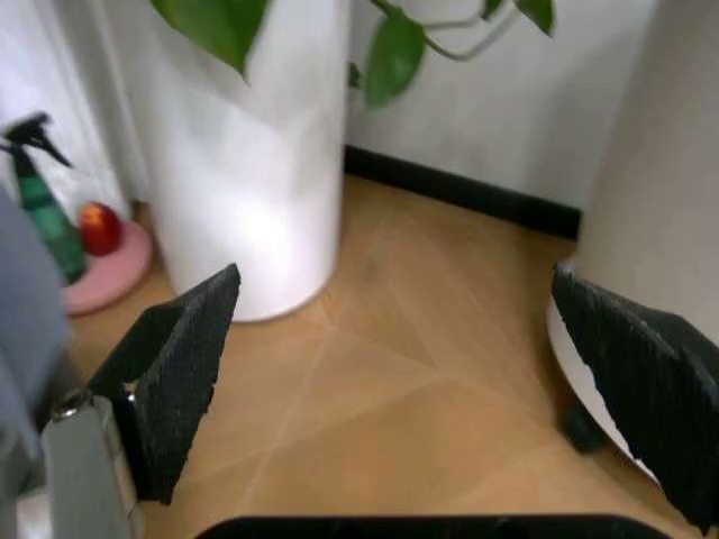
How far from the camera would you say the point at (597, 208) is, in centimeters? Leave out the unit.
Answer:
50.4
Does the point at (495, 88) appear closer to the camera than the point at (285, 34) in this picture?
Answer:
Nope.
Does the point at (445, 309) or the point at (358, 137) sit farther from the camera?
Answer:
point at (358, 137)
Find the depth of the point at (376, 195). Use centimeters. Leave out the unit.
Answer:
95.0
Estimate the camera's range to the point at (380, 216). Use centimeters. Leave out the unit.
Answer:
89.1
